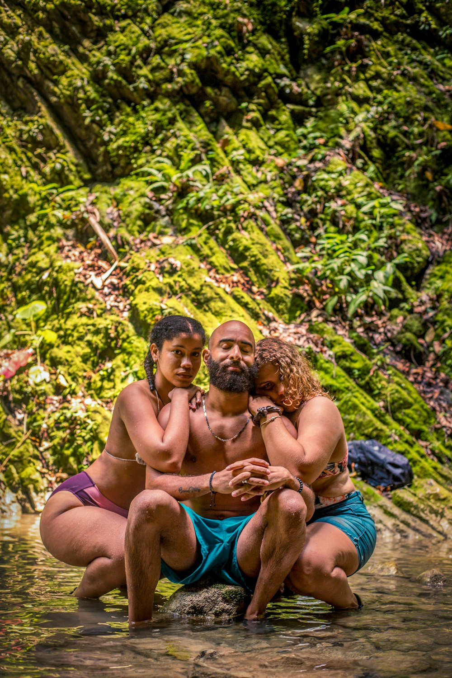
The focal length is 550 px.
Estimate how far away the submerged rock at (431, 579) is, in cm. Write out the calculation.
Endpoints: (416, 578), (446, 578)
True size: about 21.1 cm
Size in pixels = 446 - 416 = 30 px
Distance from the camera = focal length * true size / size in pixels = 550 * 21.1 / 30 = 386.8 cm
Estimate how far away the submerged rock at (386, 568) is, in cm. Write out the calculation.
Endpoints: (365, 570), (400, 570)
True size: about 27.6 cm
Size in pixels = 400 - 365 = 35 px
Distance from the camera = focal length * true size / size in pixels = 550 * 27.6 / 35 = 433.7 cm
